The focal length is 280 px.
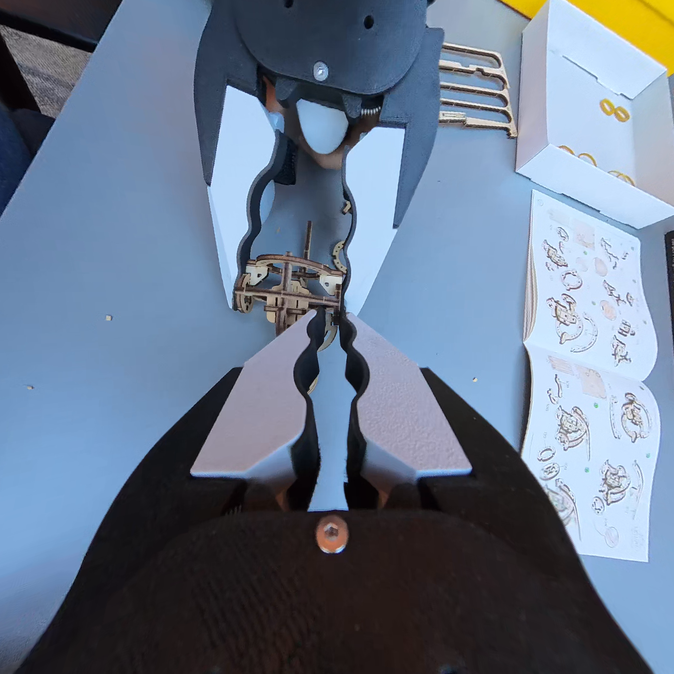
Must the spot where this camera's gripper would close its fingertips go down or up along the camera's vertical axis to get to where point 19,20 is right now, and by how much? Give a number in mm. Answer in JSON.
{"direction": "up", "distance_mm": 260}

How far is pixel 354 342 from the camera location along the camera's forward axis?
10.8 cm

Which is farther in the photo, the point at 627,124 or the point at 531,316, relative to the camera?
the point at 627,124

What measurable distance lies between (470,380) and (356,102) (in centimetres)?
18.8

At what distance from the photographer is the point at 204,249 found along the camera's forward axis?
177 mm

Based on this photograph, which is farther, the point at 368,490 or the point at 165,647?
the point at 368,490

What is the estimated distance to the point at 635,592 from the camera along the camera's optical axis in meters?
0.22

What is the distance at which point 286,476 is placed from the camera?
0.230 ft

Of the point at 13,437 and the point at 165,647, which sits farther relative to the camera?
the point at 13,437

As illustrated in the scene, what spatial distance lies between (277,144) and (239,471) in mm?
131

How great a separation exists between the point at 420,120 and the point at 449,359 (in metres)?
0.15

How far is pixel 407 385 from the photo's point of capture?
0.09m

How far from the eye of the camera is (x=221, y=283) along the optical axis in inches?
6.93

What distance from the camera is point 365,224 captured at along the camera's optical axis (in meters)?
0.14

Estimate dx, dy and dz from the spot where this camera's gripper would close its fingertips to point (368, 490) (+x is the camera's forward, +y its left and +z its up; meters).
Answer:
(0.026, -0.021, -0.110)

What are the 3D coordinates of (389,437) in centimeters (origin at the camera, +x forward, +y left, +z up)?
(7.2, -1.3, -2.6)

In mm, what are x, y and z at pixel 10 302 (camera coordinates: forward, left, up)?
(145, 168, 18)

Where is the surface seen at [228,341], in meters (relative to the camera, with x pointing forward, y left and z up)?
(0.172, 0.066, -0.003)

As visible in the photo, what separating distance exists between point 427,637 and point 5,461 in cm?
19.5

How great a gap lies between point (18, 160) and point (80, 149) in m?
0.08

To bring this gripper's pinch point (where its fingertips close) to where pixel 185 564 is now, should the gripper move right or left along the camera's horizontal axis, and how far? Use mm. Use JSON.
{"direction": "left", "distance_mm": 23}

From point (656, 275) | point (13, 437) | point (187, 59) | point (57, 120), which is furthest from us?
point (656, 275)

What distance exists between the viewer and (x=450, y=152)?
249mm

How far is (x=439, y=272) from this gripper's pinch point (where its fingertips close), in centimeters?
11.5

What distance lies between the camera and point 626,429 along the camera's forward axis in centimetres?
23.6

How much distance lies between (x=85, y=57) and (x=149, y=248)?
1275mm

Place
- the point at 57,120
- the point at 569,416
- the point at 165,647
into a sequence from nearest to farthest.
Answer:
the point at 165,647 < the point at 57,120 < the point at 569,416
